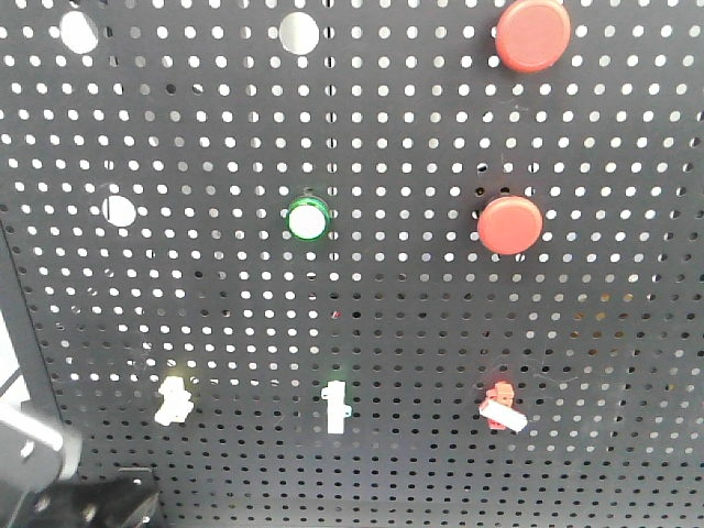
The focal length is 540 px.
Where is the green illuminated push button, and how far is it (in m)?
(308, 218), 0.346 m
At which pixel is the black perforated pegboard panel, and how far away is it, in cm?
(283, 263), 37.5 cm
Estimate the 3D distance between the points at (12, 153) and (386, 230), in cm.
24.7
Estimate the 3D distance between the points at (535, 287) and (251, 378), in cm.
22.3
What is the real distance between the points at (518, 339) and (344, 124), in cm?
20.2
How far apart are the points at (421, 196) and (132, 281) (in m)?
0.213
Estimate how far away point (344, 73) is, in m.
0.318
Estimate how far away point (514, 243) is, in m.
0.338
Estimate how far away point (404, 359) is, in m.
0.407
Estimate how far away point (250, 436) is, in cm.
44.9
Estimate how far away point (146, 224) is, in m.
0.366
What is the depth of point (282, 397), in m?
0.428
